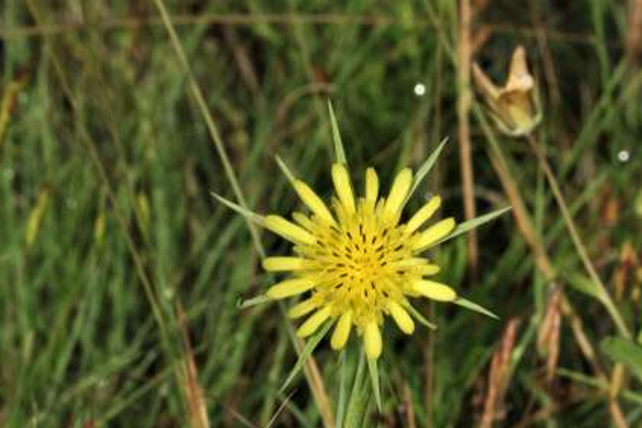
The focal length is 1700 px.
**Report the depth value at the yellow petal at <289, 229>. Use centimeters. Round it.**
39

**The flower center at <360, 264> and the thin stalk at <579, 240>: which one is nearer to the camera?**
flower center

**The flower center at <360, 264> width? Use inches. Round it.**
1

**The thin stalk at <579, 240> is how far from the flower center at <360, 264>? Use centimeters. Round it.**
8

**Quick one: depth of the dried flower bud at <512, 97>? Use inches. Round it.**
17

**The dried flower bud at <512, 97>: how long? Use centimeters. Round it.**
2

